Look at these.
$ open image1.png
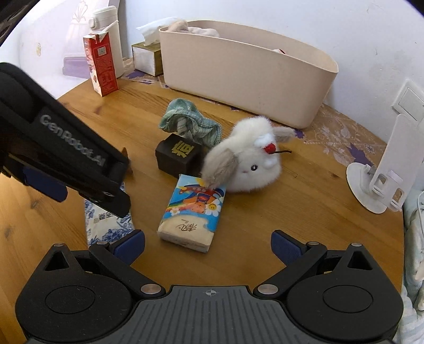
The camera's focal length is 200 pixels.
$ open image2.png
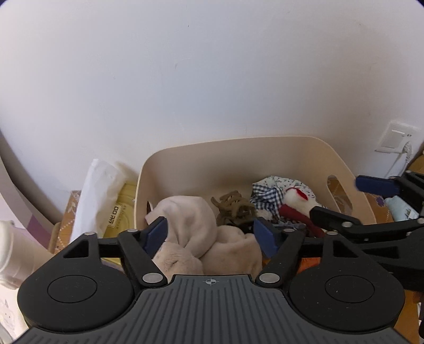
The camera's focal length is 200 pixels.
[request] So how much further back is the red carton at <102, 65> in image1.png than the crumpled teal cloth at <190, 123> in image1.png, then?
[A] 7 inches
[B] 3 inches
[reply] [B]
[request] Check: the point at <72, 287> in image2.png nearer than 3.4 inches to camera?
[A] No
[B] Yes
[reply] [B]
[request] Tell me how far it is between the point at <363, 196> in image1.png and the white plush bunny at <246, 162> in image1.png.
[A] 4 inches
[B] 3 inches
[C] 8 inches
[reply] [C]
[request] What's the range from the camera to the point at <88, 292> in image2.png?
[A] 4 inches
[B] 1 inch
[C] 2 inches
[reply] [C]
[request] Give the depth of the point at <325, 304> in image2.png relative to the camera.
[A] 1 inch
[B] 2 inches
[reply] [B]
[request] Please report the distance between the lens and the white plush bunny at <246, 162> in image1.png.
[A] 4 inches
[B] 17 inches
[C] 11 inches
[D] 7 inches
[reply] [D]
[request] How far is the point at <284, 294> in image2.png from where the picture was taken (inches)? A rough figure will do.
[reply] 2 inches.
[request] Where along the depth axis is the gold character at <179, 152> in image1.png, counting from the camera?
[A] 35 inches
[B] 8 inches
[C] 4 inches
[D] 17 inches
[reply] [B]
